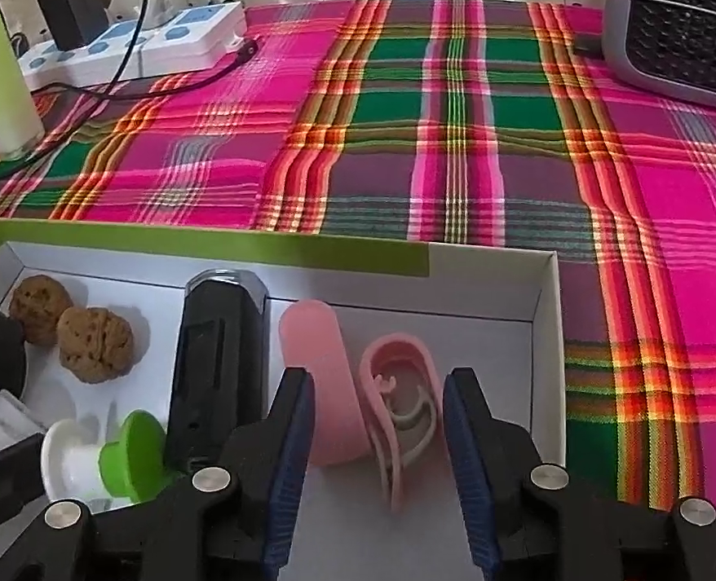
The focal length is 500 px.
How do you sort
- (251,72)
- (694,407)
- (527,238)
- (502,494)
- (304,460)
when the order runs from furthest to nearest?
(251,72) → (527,238) → (694,407) → (304,460) → (502,494)

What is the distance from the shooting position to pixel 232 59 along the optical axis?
33.0cm

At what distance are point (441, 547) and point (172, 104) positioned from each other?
0.292 metres

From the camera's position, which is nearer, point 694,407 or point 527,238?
point 694,407

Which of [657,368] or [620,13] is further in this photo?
[620,13]

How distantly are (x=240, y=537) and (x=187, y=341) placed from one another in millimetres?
88

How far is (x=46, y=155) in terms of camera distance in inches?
11.33

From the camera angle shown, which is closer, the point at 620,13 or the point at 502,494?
the point at 502,494

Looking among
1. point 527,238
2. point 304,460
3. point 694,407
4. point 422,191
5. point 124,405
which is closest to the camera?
point 304,460

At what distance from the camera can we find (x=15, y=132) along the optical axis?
0.281m

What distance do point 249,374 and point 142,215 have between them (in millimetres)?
122

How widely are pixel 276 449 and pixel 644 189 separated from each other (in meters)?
0.196

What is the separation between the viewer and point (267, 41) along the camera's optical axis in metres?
0.343

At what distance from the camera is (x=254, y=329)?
159 millimetres

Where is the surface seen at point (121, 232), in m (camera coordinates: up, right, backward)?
(0.020, -0.088, -0.172)

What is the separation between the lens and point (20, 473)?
117 millimetres

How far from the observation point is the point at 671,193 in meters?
0.195

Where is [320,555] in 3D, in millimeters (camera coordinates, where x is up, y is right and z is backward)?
(-74, -11, -127)

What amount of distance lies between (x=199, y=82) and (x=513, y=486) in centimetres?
31.5

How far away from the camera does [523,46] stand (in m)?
0.294

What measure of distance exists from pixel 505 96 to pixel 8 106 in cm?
32.5

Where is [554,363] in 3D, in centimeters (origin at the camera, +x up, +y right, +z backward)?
(-1.9, 5.0, -12.2)

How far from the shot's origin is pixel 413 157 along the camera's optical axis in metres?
0.226
